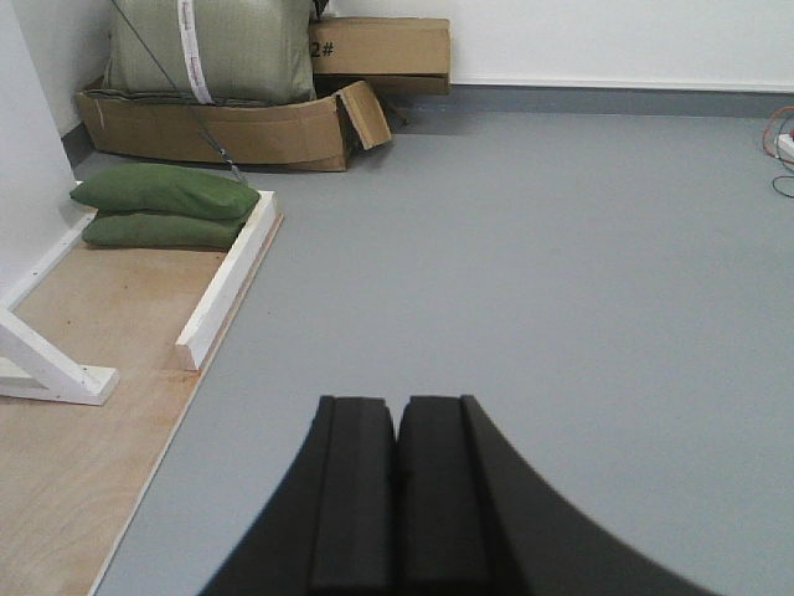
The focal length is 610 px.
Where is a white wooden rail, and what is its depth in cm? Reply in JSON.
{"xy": [230, 279], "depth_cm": 151.8}
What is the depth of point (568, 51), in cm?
232.1
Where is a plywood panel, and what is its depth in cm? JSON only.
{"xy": [75, 435], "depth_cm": 122.1}
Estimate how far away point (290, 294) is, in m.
1.581
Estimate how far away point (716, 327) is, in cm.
145.4
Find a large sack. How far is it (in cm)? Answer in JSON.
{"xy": [212, 51], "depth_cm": 187.5}
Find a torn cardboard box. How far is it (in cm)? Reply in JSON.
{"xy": [225, 130], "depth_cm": 202.5}
